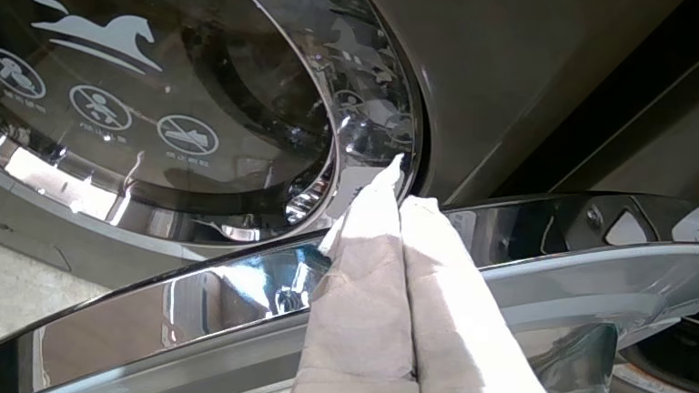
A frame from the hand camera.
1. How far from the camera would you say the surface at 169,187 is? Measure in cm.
58.4 centimeters
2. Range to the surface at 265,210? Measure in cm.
57.5 centimeters
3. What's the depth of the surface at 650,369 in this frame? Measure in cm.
71.7 centimeters
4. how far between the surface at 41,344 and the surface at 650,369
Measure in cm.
72.9 centimeters
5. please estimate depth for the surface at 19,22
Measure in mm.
419 millimeters
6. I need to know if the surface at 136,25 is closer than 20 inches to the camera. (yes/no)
yes
